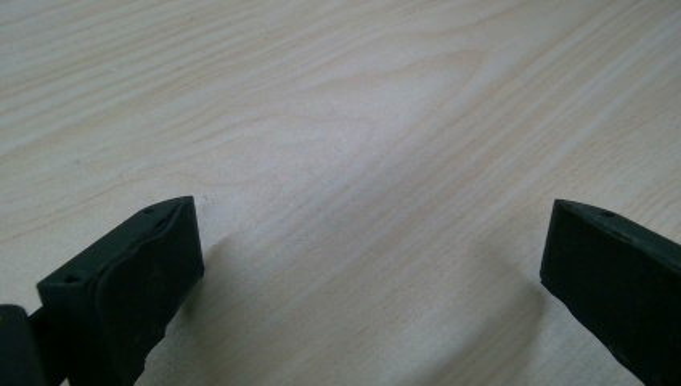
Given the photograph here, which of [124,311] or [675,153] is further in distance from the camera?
[675,153]

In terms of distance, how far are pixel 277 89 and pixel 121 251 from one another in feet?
0.276

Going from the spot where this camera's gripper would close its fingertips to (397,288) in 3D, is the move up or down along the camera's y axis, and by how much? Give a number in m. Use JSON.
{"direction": "down", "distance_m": 0.019}

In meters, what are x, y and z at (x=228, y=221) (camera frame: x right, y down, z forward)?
(-0.034, 0.008, 0.106)

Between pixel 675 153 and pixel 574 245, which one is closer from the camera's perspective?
pixel 574 245

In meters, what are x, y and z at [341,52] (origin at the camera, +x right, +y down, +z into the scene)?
(0.000, -0.055, 0.136)

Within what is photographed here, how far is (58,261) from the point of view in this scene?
0.100 metres

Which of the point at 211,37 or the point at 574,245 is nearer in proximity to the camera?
the point at 574,245

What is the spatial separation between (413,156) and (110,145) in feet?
0.334

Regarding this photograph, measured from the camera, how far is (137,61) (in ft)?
0.434

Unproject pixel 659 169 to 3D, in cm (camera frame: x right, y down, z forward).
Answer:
(10.7, -0.8, 11.5)

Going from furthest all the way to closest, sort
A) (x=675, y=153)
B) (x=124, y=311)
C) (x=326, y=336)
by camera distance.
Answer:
(x=675, y=153) > (x=326, y=336) > (x=124, y=311)

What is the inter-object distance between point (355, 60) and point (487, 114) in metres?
0.053

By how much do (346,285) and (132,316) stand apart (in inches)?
2.11

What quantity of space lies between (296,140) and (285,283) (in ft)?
0.156

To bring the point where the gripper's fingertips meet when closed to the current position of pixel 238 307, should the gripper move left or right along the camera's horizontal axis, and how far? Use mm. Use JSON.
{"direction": "left", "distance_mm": 37}

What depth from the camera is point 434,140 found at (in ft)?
0.391

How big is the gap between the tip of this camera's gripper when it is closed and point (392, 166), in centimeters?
1.8

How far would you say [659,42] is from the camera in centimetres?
14.2

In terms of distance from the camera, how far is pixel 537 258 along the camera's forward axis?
101mm

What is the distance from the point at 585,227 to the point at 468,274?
3.4cm

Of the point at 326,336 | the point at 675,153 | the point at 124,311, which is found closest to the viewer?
the point at 124,311

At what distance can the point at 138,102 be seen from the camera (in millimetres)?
124

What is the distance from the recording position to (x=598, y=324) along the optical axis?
0.235 ft

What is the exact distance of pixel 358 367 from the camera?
8.8cm

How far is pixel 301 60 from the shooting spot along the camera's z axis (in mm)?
134

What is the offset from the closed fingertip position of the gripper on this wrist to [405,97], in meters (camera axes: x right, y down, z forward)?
(0.014, -0.042, 0.014)
